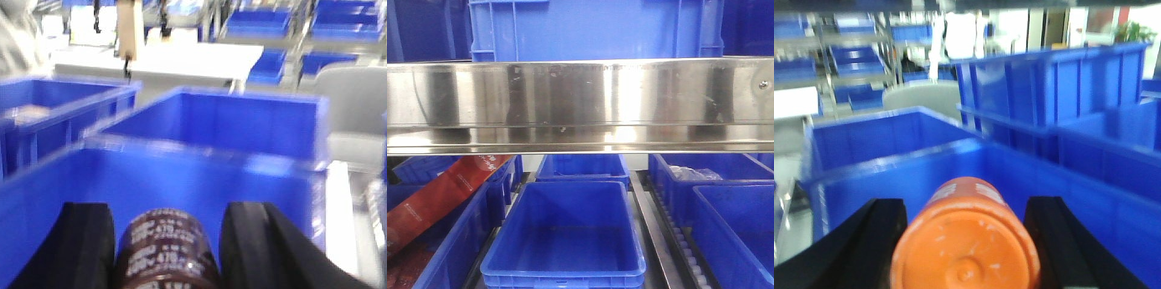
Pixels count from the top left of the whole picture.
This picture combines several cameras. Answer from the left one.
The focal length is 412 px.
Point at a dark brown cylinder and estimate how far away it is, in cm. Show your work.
Position in the image: (167, 280)
Endpoints: (115, 271), (218, 271)
Span in pixels = 218 - 115 = 103 px
True span: about 2.7 cm
Depth = focal length * true span / span in pixels = 412 * 2.7 / 103 = 10.8 cm
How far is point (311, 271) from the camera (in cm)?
8.3
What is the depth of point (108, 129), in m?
0.646
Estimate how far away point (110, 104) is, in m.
0.888
